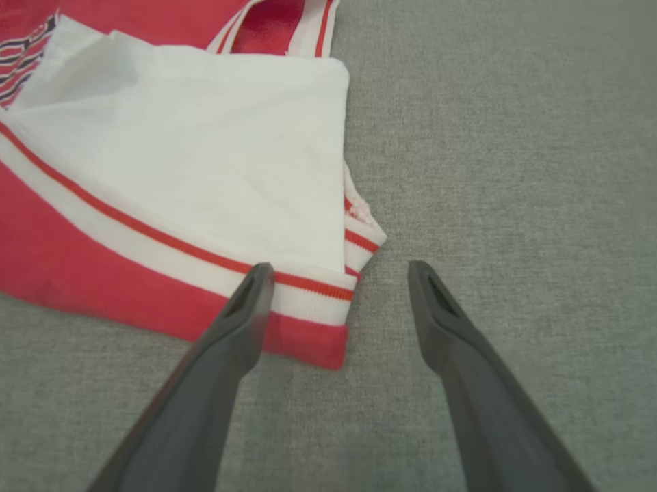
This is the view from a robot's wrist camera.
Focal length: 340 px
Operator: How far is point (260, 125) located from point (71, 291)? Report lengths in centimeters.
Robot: 10.0 cm
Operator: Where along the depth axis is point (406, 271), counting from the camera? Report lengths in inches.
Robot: 5.0 in
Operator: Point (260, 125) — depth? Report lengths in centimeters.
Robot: 15.0 cm
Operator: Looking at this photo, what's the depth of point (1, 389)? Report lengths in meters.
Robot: 0.113 m
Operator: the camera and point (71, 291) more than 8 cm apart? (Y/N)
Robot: Y
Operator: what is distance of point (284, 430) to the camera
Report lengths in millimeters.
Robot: 109 mm
